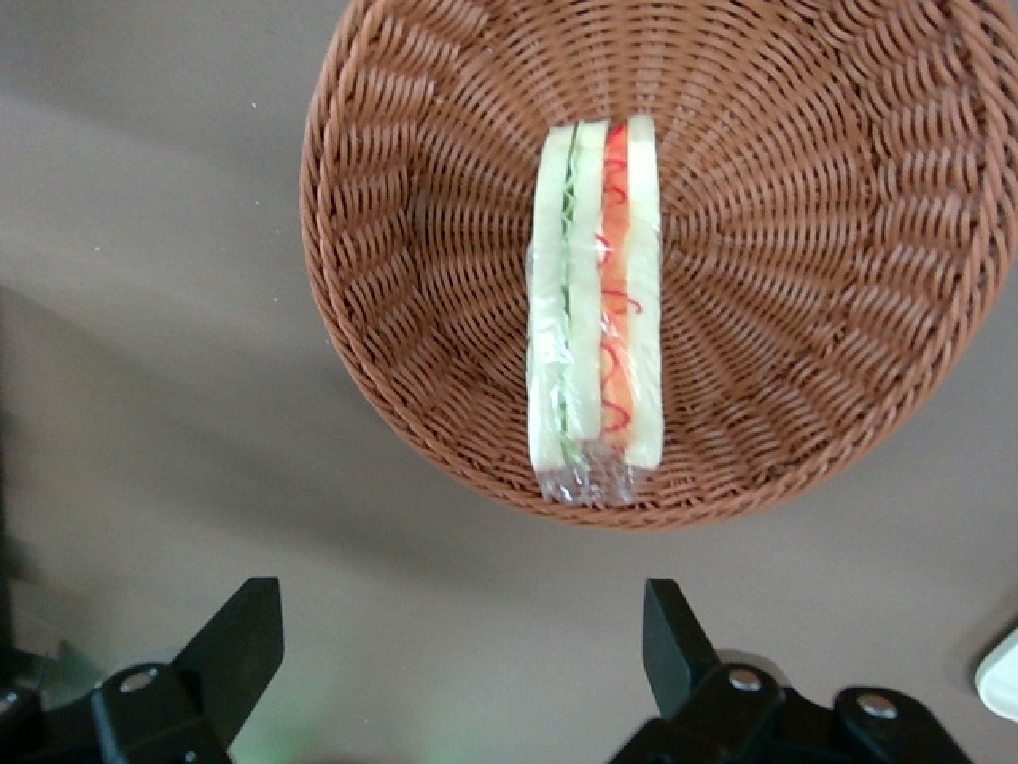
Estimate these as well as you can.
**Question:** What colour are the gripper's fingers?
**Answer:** Black

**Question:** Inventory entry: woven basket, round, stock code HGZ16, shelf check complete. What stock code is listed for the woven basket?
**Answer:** HGZ16

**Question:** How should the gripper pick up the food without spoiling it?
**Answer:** Grip it gently across its narrow sides so the soft bread isn't crushed.

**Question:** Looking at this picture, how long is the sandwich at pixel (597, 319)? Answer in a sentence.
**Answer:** I'd put the sandwich at pixel (597, 319) at 159 mm.

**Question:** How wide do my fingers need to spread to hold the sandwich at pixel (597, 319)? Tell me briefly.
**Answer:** 50 mm wide.

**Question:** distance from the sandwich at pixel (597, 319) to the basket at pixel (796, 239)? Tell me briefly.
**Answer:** Roughly 123 mm in a straight line.

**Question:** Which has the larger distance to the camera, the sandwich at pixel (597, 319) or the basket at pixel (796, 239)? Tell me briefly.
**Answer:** Probably the basket.

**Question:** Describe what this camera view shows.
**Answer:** A round woven basket sits on a plain grey surface with a sandwich in clear wrapping inside it. Two dark gripper fingers reach in from the bottom of the view, and part of a white object shows at the right edge.

